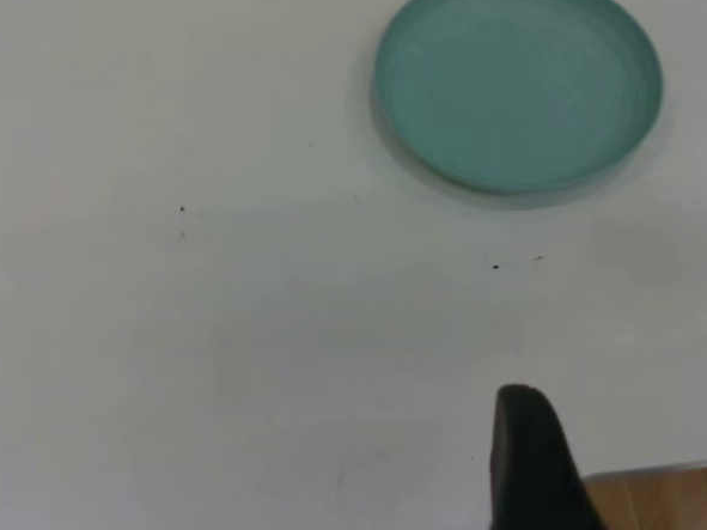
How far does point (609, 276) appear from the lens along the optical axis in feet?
1.516

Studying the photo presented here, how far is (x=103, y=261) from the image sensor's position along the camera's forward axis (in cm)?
48.2

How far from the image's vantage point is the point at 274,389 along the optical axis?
17.26 inches

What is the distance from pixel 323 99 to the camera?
534 millimetres

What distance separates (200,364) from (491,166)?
0.763 ft

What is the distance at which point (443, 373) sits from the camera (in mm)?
439

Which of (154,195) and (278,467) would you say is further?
(154,195)

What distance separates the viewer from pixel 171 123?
529 millimetres

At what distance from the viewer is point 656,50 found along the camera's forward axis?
0.543 m

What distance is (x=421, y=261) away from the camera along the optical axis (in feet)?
1.549

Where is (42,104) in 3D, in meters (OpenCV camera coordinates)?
(-0.225, -0.116, 0.541)

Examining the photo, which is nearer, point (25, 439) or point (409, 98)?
point (25, 439)

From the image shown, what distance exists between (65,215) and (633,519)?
0.402m

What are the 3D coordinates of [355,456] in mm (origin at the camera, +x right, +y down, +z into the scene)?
(1, 110, 419)

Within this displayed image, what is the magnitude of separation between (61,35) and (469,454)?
1.418 feet

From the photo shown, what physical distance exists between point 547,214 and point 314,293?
0.534 feet

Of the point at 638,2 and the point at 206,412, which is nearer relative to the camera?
the point at 206,412

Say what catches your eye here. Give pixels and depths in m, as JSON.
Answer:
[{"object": "wooden floor", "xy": [668, 512], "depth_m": 0.415}]
